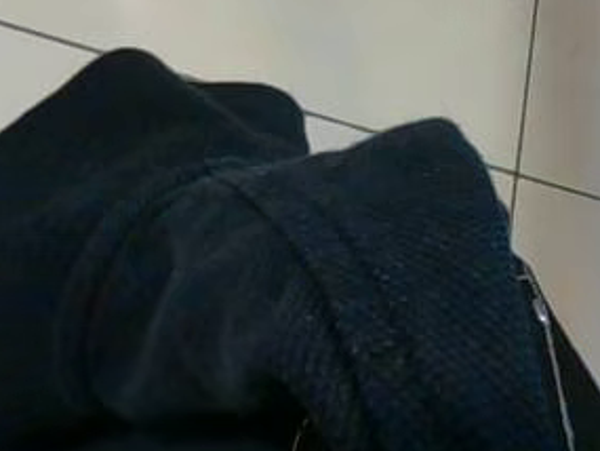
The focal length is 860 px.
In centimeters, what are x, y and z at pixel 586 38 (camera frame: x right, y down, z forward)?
(31.2, -20.3, 90.5)

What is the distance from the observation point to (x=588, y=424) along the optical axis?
7.2 cm

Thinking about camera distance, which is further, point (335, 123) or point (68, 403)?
point (335, 123)

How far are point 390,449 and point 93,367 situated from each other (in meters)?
0.08

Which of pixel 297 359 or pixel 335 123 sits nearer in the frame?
pixel 297 359

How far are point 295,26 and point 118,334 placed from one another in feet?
2.42

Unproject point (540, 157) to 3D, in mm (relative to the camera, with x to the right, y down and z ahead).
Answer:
(245, -70, 861)

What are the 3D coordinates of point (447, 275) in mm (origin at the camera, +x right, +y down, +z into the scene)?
(13, 4, 73)

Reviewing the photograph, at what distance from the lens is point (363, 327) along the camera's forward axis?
0.225ft

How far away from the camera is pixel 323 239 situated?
76mm

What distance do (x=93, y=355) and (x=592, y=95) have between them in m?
0.85

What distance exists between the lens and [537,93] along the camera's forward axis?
0.88 m

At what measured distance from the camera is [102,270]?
12.3 centimetres

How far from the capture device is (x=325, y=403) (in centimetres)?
6.8

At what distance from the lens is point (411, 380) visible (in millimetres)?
67

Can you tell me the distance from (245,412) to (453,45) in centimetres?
82.4

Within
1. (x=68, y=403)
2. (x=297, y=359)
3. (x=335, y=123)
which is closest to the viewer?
(x=297, y=359)

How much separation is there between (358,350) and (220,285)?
24 mm

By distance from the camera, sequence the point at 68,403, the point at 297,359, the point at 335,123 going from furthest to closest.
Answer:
the point at 335,123 → the point at 68,403 → the point at 297,359

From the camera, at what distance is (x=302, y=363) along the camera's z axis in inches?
2.75

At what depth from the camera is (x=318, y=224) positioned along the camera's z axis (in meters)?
0.08
